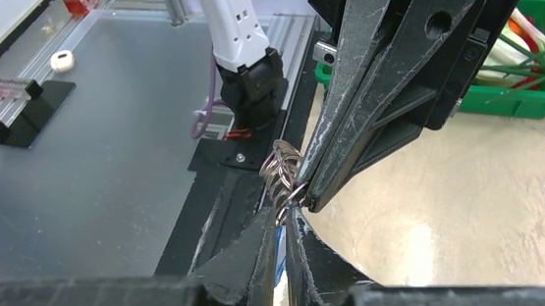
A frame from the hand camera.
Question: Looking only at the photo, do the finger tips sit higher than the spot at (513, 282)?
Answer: Yes.

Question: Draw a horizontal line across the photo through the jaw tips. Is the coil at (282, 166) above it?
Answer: Yes.

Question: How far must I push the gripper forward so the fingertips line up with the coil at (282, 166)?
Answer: 0.8in.

